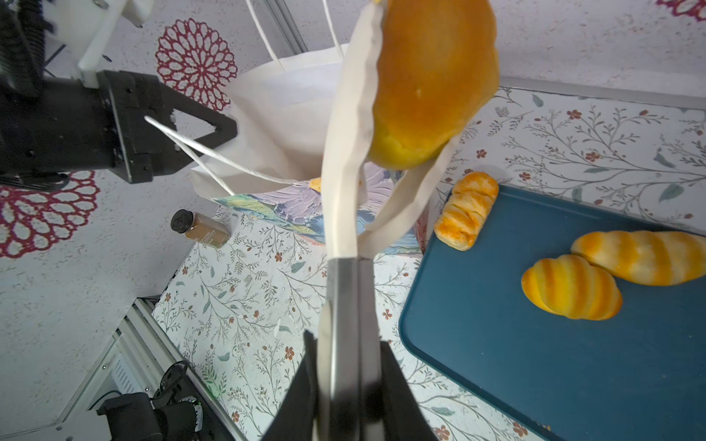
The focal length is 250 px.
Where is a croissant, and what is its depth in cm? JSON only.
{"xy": [643, 265], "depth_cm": 27.4}
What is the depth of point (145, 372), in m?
0.497
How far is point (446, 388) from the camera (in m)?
0.325
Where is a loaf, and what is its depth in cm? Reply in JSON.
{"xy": [474, 192], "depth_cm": 35.9}
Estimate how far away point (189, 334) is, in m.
0.497
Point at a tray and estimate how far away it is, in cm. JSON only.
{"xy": [611, 379], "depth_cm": 27.3}
